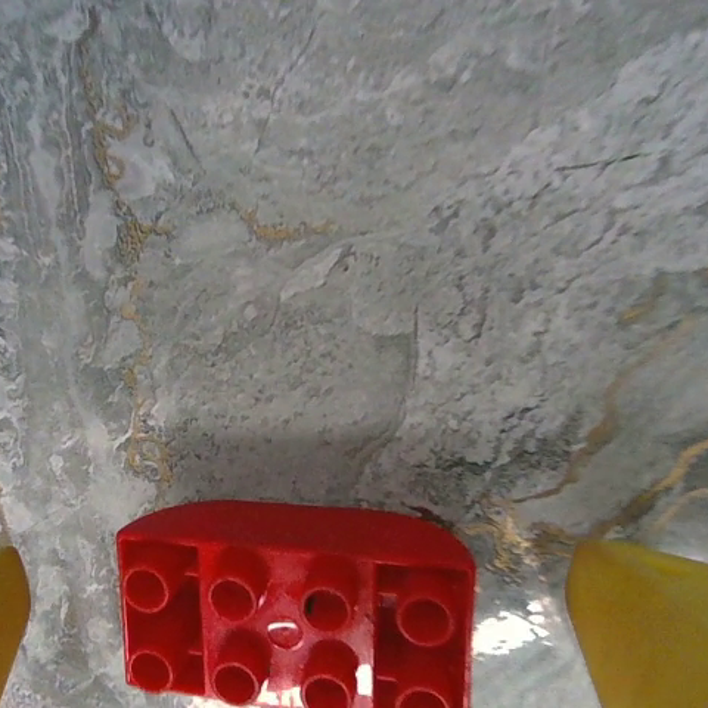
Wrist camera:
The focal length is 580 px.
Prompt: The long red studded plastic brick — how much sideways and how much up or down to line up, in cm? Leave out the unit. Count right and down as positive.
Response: [-0.7, 0.8]

